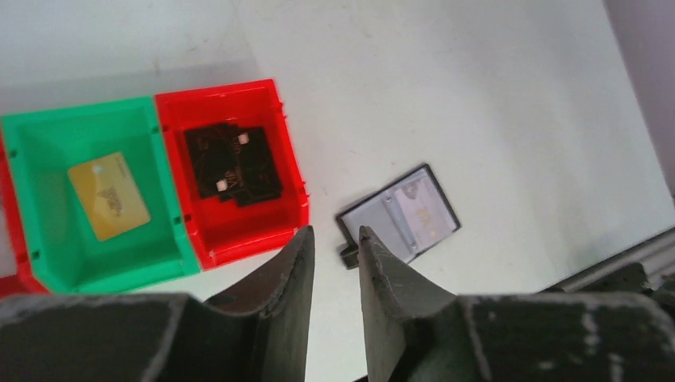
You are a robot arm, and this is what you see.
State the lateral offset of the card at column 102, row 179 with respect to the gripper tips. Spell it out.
Left ten inches.
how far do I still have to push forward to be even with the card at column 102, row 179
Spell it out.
Seven inches.
